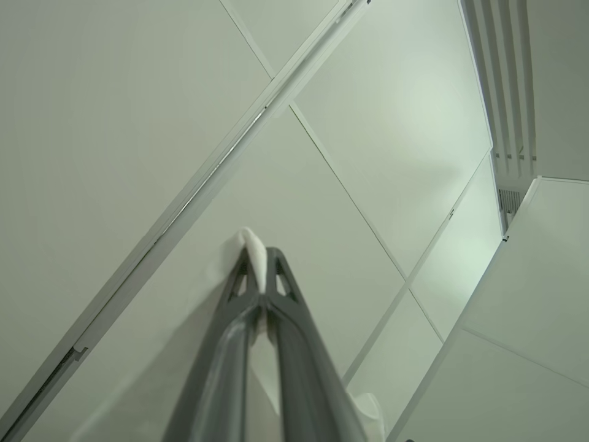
Which of these two is further from the camera: the point at 255,32, the point at 104,244? -> point at 255,32
How far back from the lens is the point at 215,78, in inches? Leave out the unit. -> 25.3
delta depth the point at 377,151 vs the point at 42,230, in inches? Leave out the unit. -> 18.0
What depth would a depth sensor at the camera report for the point at 197,36, in inches? Leave out the unit. -> 23.5
How far is the point at 206,125 from me, looking through this camera, in inches? Leave out the unit. -> 25.9
Based on this photo, what's the distance between the point at 197,36 and the point at 255,32, in inches? Leave out the unit. -> 5.3
